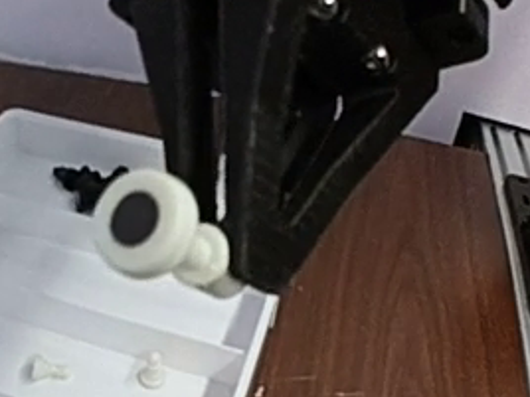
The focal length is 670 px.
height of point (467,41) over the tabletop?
Its height is 0.266 meters.

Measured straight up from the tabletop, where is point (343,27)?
Its height is 0.270 meters.

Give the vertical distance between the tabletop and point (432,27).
It's 0.269 meters up.

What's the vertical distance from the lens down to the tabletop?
The camera is at 0.322 meters.

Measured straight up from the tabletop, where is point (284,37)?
It's 0.271 meters up.

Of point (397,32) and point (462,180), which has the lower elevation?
Point (462,180) is lower.

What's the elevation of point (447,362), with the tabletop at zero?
Its height is 0.000 meters.

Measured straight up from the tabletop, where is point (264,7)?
It's 0.276 meters up.

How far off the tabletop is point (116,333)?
Its height is 0.015 meters.

